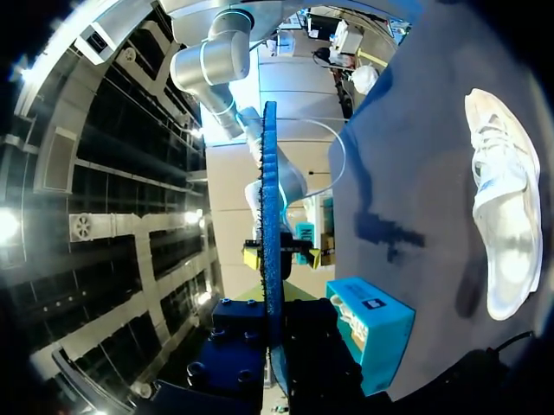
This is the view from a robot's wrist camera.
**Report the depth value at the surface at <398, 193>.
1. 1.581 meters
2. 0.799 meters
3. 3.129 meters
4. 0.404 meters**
4

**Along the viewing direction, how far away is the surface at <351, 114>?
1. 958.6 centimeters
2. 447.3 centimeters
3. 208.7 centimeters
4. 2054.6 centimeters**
3

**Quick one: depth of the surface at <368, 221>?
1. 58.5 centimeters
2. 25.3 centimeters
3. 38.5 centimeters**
1

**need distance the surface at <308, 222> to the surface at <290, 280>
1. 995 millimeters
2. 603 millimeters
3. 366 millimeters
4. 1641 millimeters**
1

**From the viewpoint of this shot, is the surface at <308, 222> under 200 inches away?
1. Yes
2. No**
1

